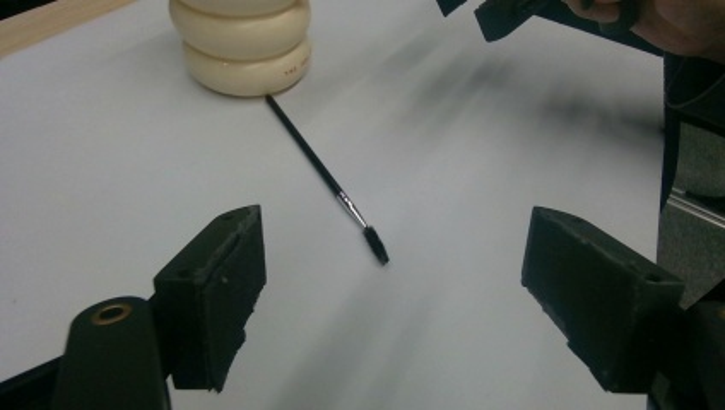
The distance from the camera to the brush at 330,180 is 25 centimetres.
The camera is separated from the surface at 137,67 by 31 centimetres.
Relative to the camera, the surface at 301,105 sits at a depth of 30 centimetres.
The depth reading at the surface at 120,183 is 24 centimetres.
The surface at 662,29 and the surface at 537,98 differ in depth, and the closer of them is the surface at 662,29.
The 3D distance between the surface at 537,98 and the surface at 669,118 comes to 13 centimetres.
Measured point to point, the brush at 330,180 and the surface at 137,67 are 20 centimetres apart.
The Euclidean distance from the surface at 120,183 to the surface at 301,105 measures 14 centimetres.
